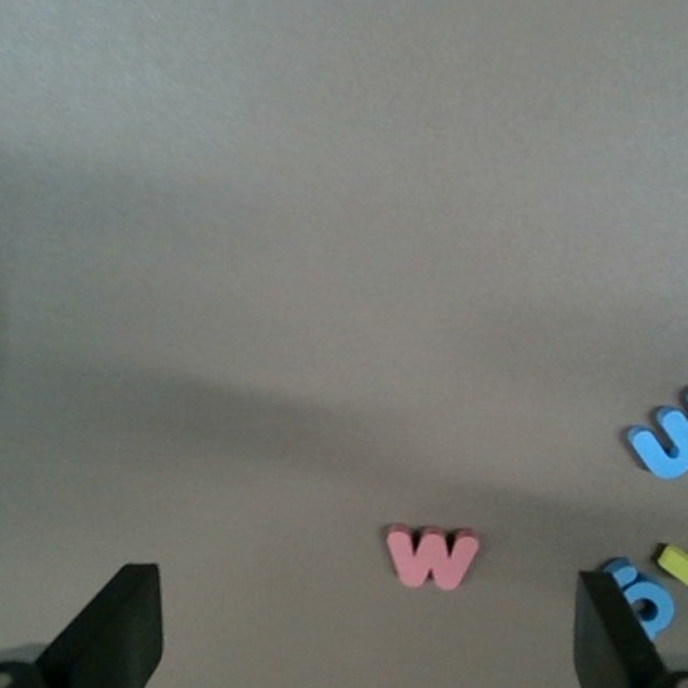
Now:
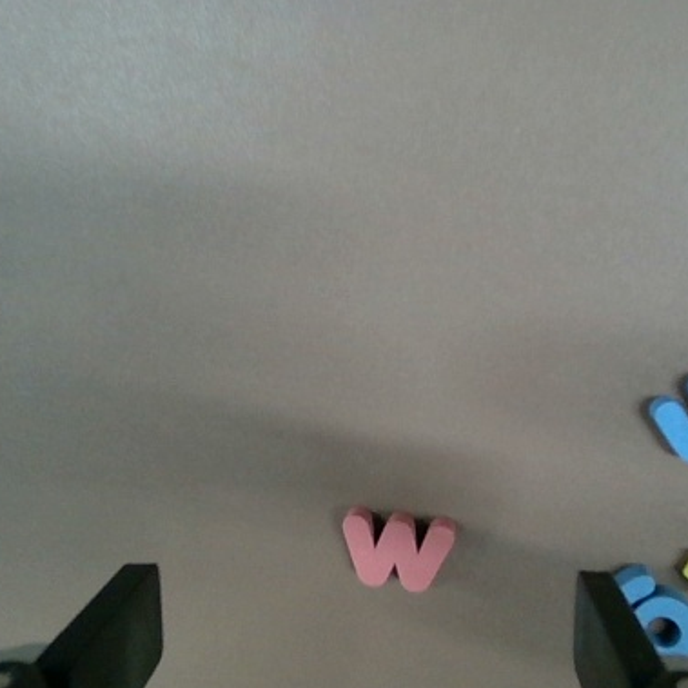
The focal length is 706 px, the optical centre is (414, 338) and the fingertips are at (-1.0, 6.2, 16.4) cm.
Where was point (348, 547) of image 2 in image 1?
[392, 557]
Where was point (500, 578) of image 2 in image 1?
[514, 575]
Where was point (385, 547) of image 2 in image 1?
[422, 555]
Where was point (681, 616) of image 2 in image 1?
[657, 596]
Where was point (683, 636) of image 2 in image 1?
[659, 612]
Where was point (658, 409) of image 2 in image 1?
[634, 436]
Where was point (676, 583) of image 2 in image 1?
[652, 571]
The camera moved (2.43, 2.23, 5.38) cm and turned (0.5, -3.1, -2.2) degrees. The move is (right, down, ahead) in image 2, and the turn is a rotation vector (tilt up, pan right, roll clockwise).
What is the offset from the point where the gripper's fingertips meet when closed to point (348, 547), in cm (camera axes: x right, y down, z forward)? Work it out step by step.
Same point in image 1: (392, 557)
Lens distortion: small
Without the rotation = (392, 557) rotated by (-0.5, 3.1, 2.2) degrees = (422, 563)
Parallax in x = 422 - 348 = 74 px
Pixels from centre = 422 - 414 = 8 px
Depth = (focal length * move right - pixels from centre * move ahead) / parallax = (706 * 2.43 - 8 * 5.38) / 74 = (1715.58 - 43.04) / 74 = 1672.54 / 74 = 22.6 cm
Right of the camera = (x - centre x) * depth / focal length = (348 - 414) * 22.6 / 706 = -2.1 cm
Down from the camera = (y - centre y) * depth / focal length = (547 - 338) * 22.6 / 706 = 6.7 cm
Offset = (right, down, depth) - fingertips = (-2.1, 6.7, 22.6) - (-1.0, 6.2, 16.4) = (-1.1, 0.5, 6.2) cm
Between the fingers? no
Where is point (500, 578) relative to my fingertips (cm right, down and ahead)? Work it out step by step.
Same point in image 1: (514, 575)
Lens distortion: small
Without the rotation = (514, 575) rotated by (-0.5, 3.1, 2.2) degrees = (544, 588)
Parallax in x = 544 - 500 = 44 px
Pixels from centre = 544 - 414 = 130 px
Depth = (focal length * move right - pixels from centre * move ahead) / parallax = (706 * 2.43 - 130 * 5.38) / 44 = (1715.58 - 699.4) / 44 = 1016.18 / 44 = 23.1 cm
Right of the camera = (x - centre x) * depth / focal length = (500 - 414) * 23.1 / 706 = 2.8 cm
Down from the camera = (y - centre y) * depth / focal length = (578 - 338) * 23.1 / 706 = 7.9 cm
Offset = (right, down, depth) - fingertips = (2.8, 7.9, 23.1) - (-1.0, 6.2, 16.4) = (3.8, 1.7, 6.7) cm
Between the fingers? no
